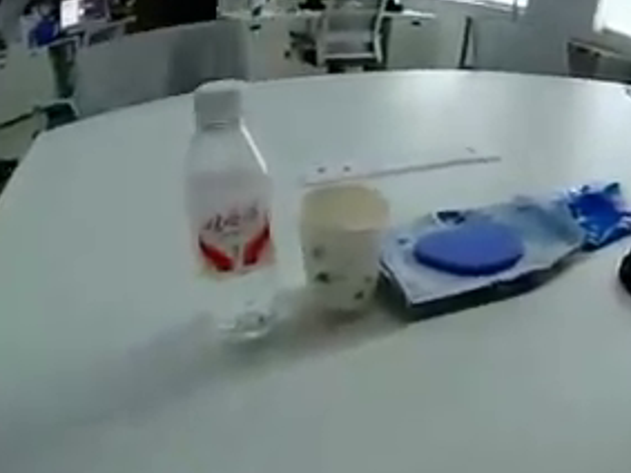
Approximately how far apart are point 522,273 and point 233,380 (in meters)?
0.256

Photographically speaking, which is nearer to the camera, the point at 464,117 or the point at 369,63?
the point at 464,117

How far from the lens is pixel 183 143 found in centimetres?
72.7

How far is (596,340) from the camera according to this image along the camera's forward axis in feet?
1.039

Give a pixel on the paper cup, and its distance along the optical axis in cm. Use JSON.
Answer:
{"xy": [342, 246], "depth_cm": 32.4}

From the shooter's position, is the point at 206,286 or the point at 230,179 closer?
the point at 230,179

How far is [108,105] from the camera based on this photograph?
3.383ft

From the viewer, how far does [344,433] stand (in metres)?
0.265

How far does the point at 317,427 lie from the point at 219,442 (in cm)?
6.3

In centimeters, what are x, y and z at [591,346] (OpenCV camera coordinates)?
(21.1, 8.2, 31.0)

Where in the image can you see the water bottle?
(228,210)

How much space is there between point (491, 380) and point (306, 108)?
0.680 metres

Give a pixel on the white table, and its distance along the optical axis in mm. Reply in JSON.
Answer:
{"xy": [471, 462], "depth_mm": 237}

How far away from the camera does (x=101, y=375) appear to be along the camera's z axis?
318mm

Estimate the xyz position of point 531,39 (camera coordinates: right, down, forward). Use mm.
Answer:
(752, -790, 1556)

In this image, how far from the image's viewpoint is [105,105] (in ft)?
3.372

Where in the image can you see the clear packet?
(505,246)

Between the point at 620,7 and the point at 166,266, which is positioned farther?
the point at 620,7

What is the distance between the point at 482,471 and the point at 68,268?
0.430 metres

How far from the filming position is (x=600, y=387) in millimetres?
274

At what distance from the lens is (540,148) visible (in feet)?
2.309
